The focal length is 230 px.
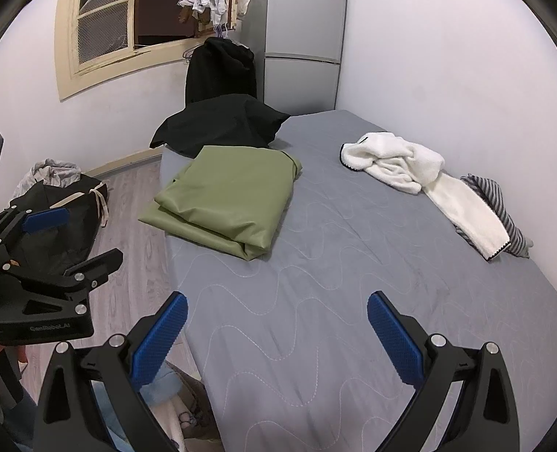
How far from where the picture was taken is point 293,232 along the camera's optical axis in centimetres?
48.4

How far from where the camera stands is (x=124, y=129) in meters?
1.288

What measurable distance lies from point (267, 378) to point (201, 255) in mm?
249

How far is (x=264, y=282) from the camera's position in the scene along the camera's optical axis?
0.383 meters

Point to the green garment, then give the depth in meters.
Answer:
(230,201), 0.445 meters

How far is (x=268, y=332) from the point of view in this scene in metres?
0.311

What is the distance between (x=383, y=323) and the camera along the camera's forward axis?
3.63 inches

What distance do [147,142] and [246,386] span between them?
178.3 centimetres

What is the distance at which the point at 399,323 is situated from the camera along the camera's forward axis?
0.080 m

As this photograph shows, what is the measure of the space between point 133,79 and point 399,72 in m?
1.652

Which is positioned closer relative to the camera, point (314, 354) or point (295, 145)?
point (314, 354)

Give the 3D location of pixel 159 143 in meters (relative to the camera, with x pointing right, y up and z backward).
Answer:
(-0.477, 0.335, -0.772)

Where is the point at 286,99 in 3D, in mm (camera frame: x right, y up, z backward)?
(49, 746, -1176)

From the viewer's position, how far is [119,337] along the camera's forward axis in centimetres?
6.2

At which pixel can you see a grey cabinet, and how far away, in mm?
(302,59), 1027 mm

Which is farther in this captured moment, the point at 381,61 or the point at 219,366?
the point at 381,61

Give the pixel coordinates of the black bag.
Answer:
(64, 246)

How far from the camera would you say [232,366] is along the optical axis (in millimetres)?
260

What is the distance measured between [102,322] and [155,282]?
1.002 feet

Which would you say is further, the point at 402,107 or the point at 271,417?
the point at 402,107
